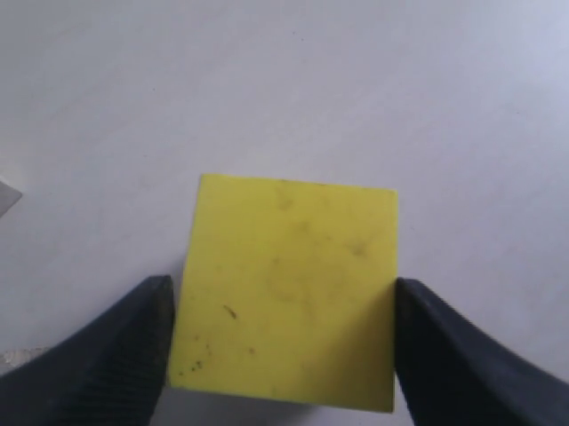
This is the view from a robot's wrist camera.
How much is the distance from point (446, 182) to point (508, 287) in mm? No need to be exact. Tell me briefly.
Roughly 73 millimeters in a straight line.
Tell me the distance from the viewpoint to point (543, 228). Measure in mm. No need to be exact. Tell me briefly.
Roughly 278 millimeters from the viewpoint.
Compute the depth of point (27, 58) in camera coordinates. Measure in mm. No need to be exact. Tell me briefly.
293 millimeters or so.
Looking from the camera, how much further away is point (56, 85) than point (228, 261) in mm? No need to be exact. Tell me briefly.
170 millimeters farther.
